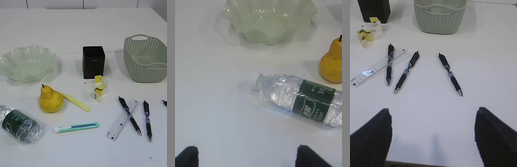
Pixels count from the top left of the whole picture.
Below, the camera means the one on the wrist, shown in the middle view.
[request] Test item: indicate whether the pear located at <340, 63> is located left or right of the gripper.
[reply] right
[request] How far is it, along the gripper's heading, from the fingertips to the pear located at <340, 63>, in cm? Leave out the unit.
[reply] 31.7
